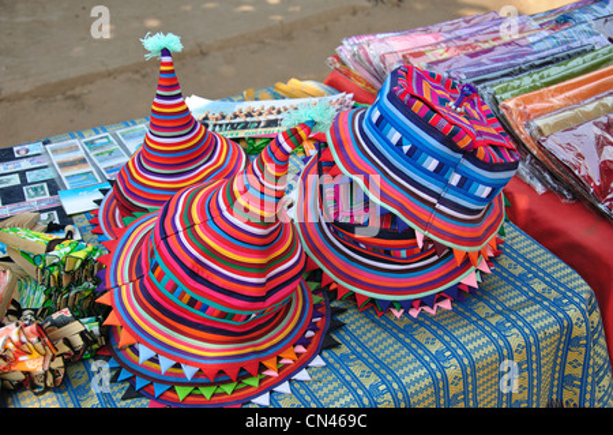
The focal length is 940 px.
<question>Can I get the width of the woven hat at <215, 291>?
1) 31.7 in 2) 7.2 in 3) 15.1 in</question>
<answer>3</answer>
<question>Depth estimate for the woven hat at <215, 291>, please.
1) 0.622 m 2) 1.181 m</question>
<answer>2</answer>
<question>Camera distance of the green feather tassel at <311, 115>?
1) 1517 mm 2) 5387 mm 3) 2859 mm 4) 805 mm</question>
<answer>1</answer>
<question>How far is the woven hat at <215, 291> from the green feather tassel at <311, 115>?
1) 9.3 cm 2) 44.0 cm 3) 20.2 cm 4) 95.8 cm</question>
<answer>2</answer>
